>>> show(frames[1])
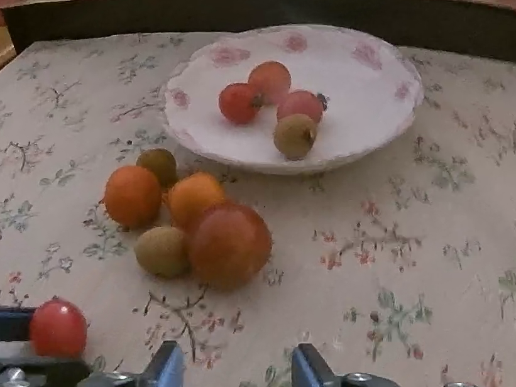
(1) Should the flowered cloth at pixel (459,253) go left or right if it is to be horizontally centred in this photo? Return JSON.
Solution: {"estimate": "left"}
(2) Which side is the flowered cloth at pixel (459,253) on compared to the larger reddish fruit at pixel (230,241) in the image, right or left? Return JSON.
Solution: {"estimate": "right"}
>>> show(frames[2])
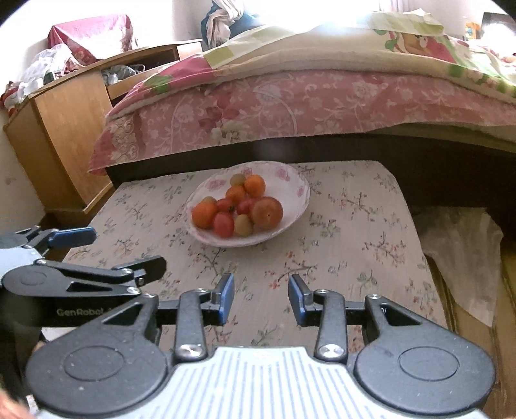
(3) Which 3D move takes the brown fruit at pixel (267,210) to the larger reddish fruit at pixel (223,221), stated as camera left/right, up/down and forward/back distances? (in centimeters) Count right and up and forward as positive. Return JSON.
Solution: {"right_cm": -5.7, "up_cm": -1.4, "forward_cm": 1.6}
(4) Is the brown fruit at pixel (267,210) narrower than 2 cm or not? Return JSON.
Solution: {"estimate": false}
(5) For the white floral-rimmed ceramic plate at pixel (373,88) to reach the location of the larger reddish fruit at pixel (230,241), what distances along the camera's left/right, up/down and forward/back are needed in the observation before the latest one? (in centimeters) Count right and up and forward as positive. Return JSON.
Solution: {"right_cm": -10.4, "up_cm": -11.4, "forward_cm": -9.8}
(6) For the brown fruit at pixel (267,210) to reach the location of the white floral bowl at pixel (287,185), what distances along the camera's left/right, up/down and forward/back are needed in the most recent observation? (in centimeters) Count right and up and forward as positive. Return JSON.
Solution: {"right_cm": 3.2, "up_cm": 4.2, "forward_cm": 7.0}
